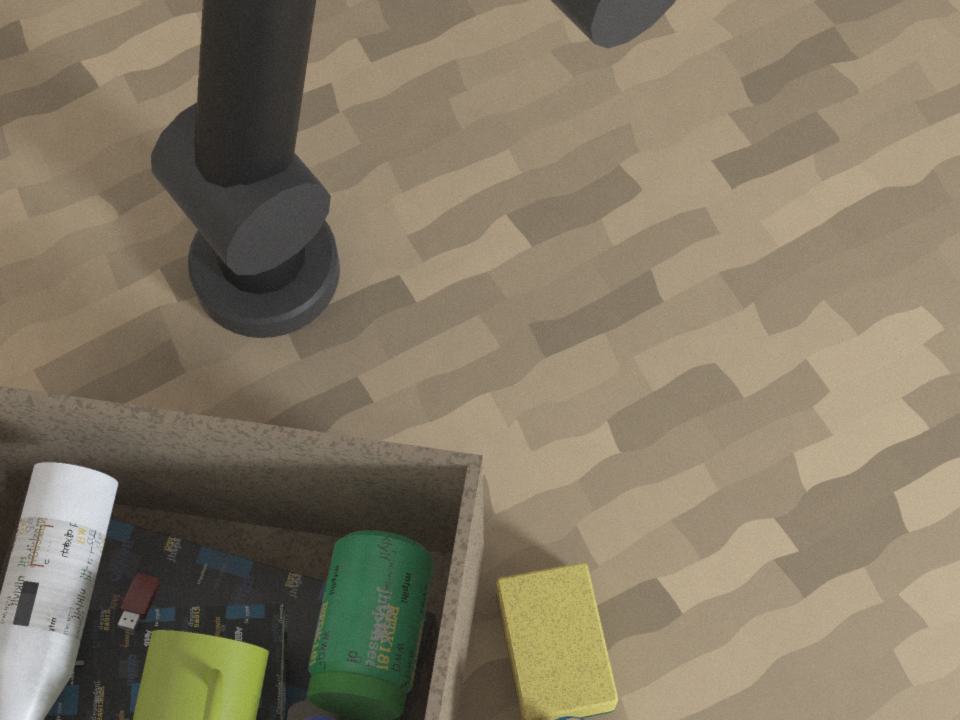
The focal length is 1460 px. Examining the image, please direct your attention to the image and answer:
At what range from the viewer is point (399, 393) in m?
1.275

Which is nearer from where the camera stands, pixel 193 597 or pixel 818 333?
pixel 193 597

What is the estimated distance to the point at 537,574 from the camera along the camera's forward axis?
1.165m

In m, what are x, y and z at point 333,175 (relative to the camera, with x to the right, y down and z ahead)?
(-0.137, -0.172, 1.367)

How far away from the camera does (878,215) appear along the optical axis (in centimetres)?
134.6

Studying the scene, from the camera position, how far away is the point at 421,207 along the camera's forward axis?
1352mm

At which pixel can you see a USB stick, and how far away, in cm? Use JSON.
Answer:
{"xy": [138, 601], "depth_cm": 105.2}

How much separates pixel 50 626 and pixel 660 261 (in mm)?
627

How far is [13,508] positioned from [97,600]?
131 mm

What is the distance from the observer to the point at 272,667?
103.7cm

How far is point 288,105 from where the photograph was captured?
107.2 centimetres

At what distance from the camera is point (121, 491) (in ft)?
3.923

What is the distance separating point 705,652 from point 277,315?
0.459 metres

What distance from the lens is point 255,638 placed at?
1046mm

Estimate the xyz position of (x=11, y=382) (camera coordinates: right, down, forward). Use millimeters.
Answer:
(-410, 20, 1281)

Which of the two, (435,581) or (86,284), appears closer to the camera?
(435,581)

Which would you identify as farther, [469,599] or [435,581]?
[435,581]

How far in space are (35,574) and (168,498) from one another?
20.3cm
